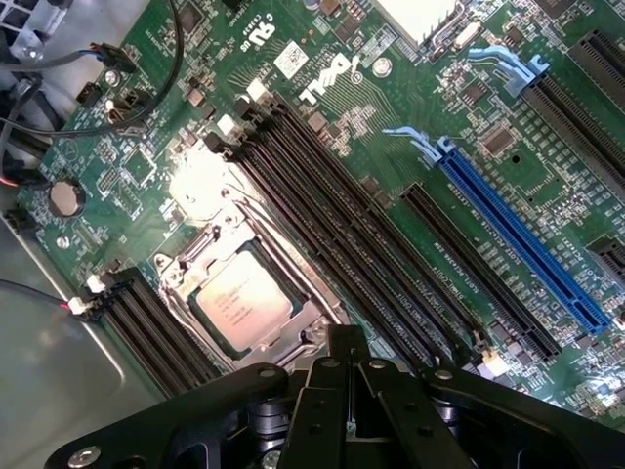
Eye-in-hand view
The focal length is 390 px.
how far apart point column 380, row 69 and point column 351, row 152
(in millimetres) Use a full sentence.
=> The actual distance between point column 380, row 69 and point column 351, row 152 is close to 36 millimetres.
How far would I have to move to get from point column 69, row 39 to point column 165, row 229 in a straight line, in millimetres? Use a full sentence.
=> The distance from point column 69, row 39 to point column 165, row 229 is 131 millimetres.
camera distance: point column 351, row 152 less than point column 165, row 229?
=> yes
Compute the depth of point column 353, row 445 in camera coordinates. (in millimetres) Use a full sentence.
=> In this image, the depth of point column 353, row 445 is roughly 78 millimetres.
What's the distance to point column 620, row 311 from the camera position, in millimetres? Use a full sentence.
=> Measured from the camera, point column 620, row 311 is 151 millimetres away.
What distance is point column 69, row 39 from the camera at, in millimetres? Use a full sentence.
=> The camera is separated from point column 69, row 39 by 225 millimetres.
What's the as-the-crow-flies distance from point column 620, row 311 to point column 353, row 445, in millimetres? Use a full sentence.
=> The distance from point column 620, row 311 to point column 353, row 445 is 137 millimetres.
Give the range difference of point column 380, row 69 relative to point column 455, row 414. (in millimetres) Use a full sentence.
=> The camera's distance to point column 380, row 69 is greater than its distance to point column 455, row 414 by 67 millimetres.
